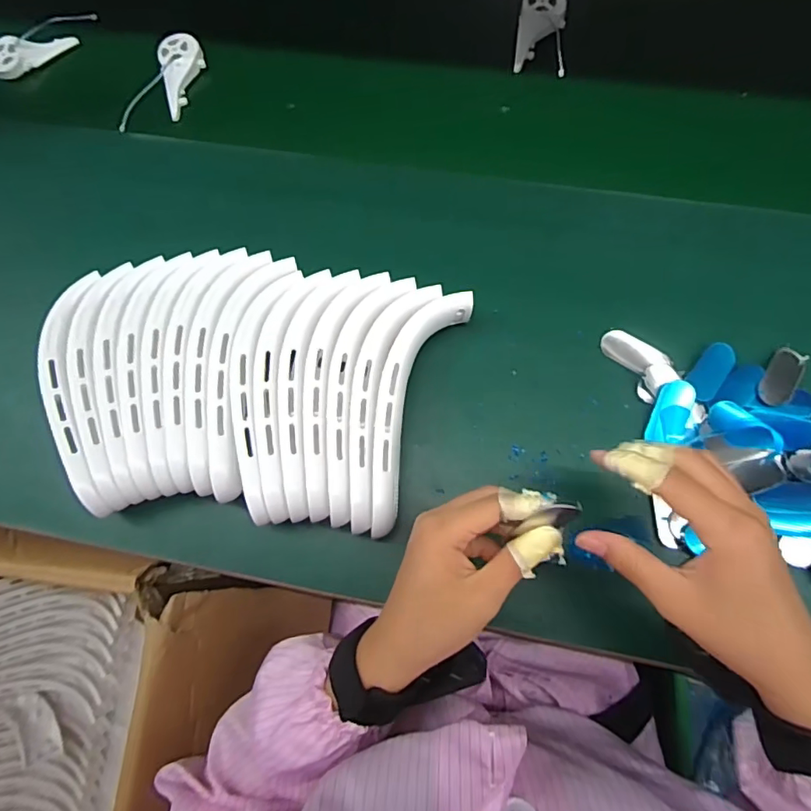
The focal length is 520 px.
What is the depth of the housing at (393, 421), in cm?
40.8
